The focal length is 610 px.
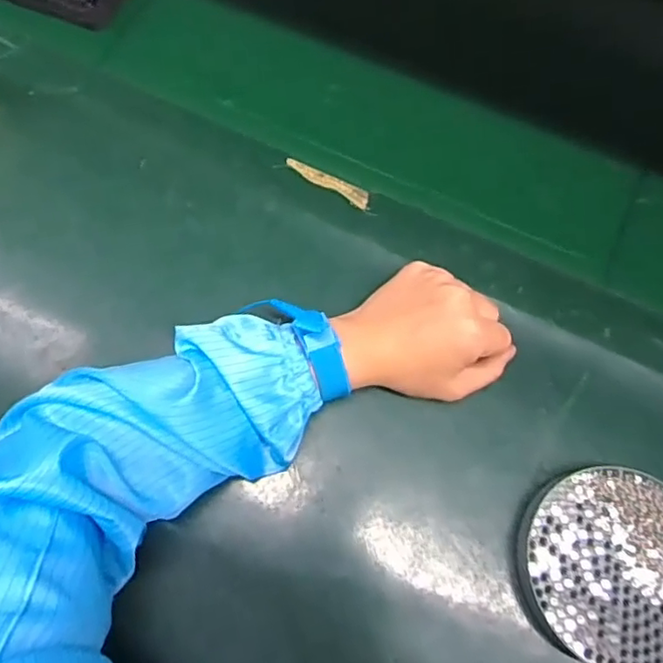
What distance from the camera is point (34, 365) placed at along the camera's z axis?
16.49 inches

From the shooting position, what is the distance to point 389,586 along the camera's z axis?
39.7 centimetres

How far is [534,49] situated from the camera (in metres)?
0.663

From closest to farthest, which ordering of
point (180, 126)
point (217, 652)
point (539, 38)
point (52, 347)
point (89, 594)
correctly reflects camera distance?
1. point (89, 594)
2. point (217, 652)
3. point (52, 347)
4. point (180, 126)
5. point (539, 38)

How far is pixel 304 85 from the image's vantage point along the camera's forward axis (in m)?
0.501

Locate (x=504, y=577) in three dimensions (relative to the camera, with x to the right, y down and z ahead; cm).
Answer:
(10.5, 14.9, 39.5)

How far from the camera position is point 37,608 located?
0.815ft

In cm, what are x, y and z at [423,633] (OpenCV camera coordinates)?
(5.5, 18.2, 39.1)

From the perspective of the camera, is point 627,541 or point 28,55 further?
point 28,55

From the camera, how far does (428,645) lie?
0.390 metres

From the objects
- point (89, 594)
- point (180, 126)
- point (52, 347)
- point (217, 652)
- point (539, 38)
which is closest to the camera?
point (89, 594)

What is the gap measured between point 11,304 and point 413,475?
307 mm

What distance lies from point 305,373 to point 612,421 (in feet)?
0.711

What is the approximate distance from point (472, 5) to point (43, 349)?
58.1 centimetres

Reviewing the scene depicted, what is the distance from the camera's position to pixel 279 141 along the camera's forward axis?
0.470 metres

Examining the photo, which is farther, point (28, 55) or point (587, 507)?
point (28, 55)

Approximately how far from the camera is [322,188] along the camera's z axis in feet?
1.512

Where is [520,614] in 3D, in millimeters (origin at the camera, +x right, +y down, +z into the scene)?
(111, 167, 388)

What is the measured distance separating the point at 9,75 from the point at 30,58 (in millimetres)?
23

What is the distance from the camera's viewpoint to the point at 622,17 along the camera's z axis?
0.592m

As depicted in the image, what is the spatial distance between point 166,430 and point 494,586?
22.2cm

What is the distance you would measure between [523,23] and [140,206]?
47.5cm

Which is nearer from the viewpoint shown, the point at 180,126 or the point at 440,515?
the point at 440,515
